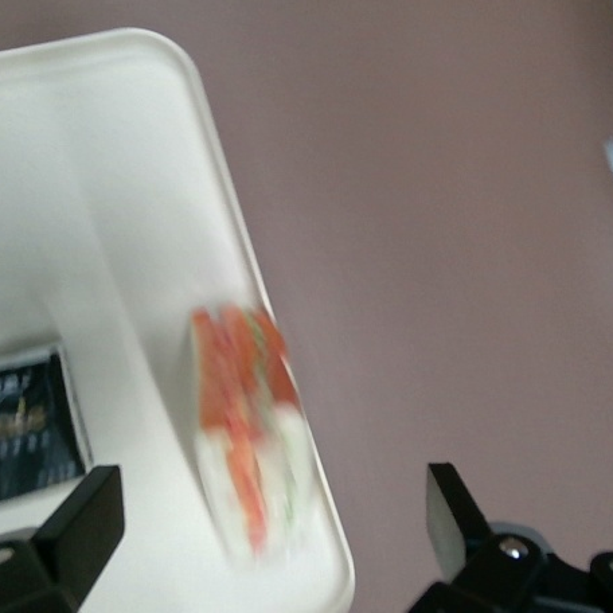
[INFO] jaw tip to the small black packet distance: 18.2 cm
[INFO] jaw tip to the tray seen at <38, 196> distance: 23.4 cm
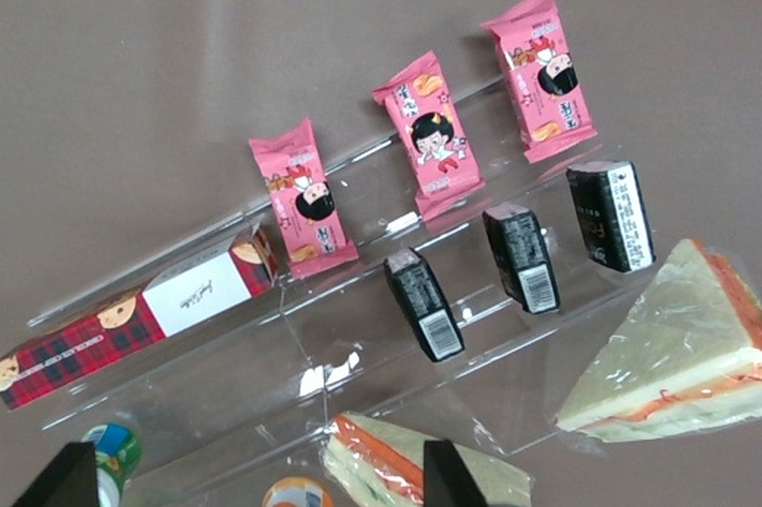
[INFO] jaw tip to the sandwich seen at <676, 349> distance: 27.8 cm
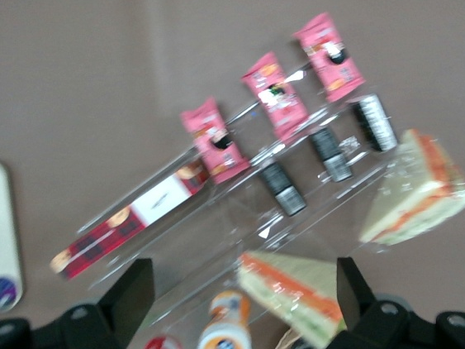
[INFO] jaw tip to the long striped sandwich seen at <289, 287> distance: 23.8 cm
